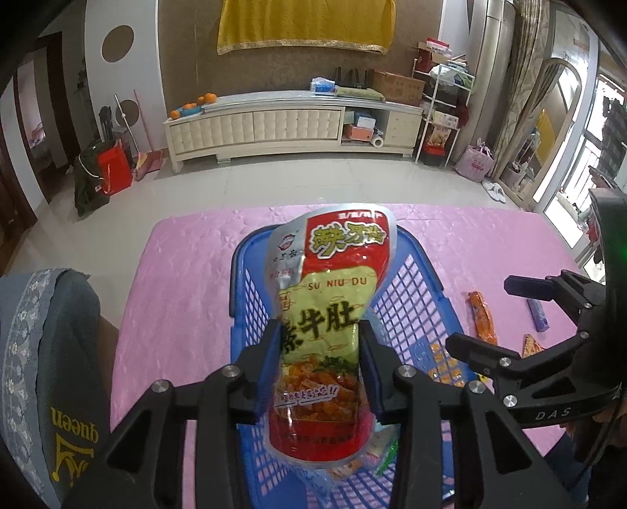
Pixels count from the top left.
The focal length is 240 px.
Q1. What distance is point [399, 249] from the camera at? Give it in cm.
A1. 24.1

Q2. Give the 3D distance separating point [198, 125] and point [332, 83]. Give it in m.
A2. 0.851

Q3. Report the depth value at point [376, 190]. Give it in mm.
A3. 1272

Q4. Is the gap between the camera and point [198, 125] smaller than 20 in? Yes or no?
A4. no

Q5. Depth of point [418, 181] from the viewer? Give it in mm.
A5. 1388

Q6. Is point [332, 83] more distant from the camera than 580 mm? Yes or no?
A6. yes

